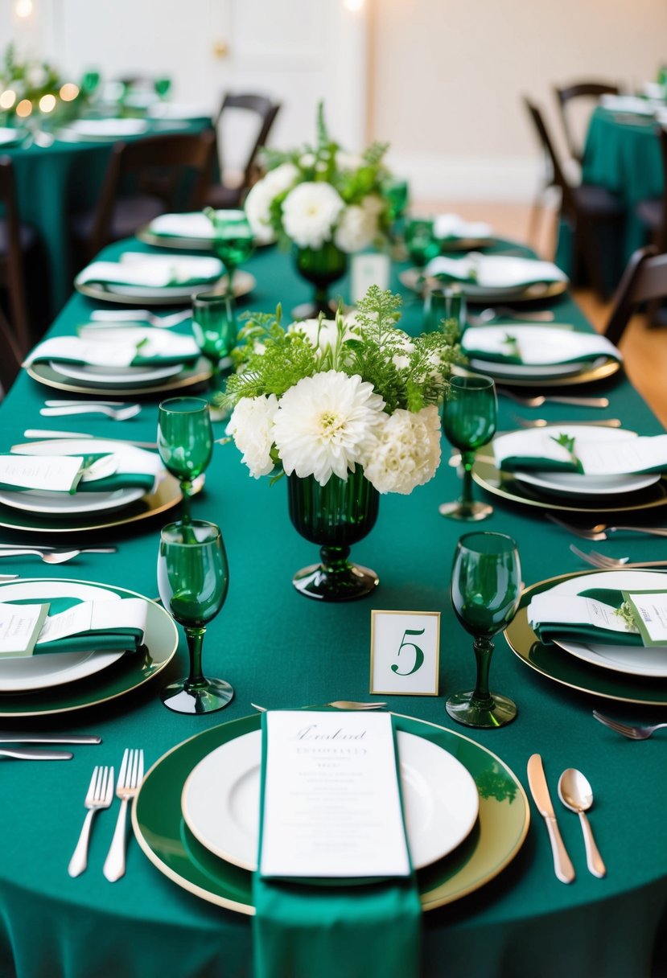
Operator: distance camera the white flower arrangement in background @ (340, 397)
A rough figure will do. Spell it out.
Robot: one hundred sixty-two centimetres
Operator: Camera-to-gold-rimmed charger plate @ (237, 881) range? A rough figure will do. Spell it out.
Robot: one hundred thirty-one centimetres
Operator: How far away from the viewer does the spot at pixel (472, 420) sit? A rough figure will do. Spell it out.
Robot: one hundred ninety-two centimetres
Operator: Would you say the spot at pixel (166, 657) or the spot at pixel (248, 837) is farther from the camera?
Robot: the spot at pixel (166, 657)
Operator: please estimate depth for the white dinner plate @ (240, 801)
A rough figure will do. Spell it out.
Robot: one hundred thirty-eight centimetres
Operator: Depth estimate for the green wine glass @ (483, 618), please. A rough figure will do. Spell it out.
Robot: one hundred fifty centimetres
